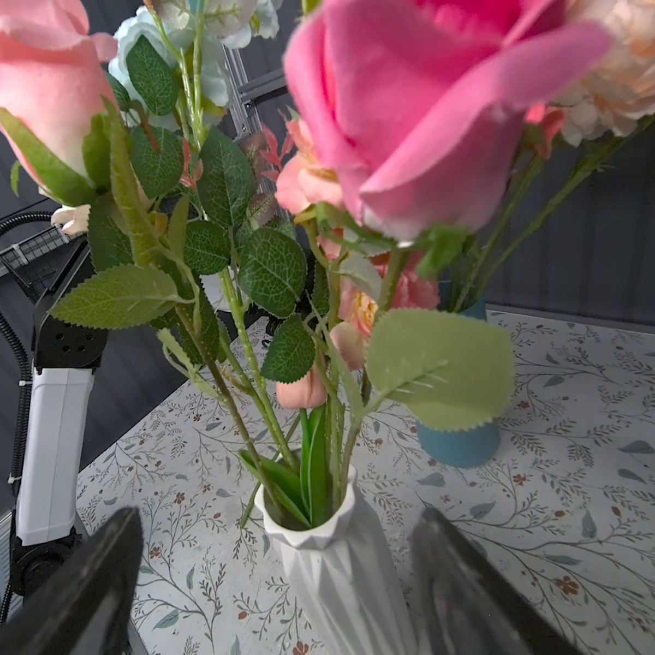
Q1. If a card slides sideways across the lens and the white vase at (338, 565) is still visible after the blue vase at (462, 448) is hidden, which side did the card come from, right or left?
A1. right

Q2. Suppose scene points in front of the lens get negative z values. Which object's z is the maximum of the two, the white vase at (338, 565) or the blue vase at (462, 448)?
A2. the white vase

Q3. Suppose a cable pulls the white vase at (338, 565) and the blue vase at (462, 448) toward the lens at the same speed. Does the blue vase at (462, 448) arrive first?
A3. no

